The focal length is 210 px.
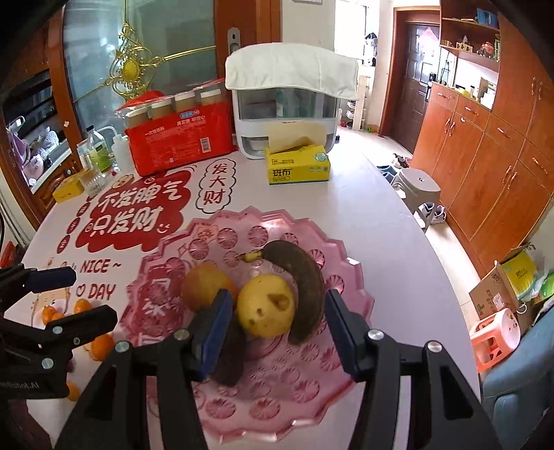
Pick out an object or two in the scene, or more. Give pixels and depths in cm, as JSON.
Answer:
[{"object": "white covered appliance", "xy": [287, 104], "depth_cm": 41.5}, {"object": "blackened banana", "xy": [301, 277], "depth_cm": 23.3}, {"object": "pink scalloped plastic tray", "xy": [312, 398], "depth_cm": 14.9}, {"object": "yellow pear", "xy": [267, 306], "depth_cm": 20.5}, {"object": "red-orange apple", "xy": [204, 286], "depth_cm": 21.1}, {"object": "dark avocado-like fruit", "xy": [232, 353], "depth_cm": 18.1}]

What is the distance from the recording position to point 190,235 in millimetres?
271

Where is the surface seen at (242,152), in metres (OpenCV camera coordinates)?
(-0.090, -0.218, 0.502)

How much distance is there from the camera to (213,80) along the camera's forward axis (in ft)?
1.64

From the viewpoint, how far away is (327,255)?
252 millimetres

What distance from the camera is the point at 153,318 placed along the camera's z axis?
0.679ft

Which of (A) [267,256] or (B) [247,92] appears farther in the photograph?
(B) [247,92]

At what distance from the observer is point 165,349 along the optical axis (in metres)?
0.07

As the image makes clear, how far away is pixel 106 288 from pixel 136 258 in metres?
0.08

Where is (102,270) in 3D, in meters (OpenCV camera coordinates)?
(-0.332, 0.061, 0.297)

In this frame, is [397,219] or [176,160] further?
[176,160]

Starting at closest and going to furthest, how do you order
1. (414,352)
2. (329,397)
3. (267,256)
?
1. (414,352)
2. (329,397)
3. (267,256)

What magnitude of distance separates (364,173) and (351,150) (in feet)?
0.45

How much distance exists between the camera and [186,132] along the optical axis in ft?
1.50

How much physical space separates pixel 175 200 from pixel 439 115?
6.663ft

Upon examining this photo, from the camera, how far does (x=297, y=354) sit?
8.28 inches

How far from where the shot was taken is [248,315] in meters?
0.20

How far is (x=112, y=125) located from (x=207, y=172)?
404 mm
